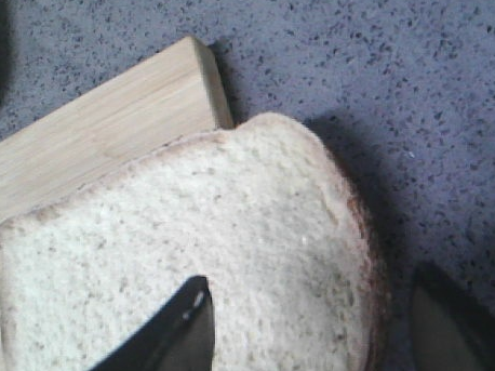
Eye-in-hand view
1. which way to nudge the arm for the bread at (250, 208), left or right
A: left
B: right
A
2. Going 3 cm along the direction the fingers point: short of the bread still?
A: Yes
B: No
A
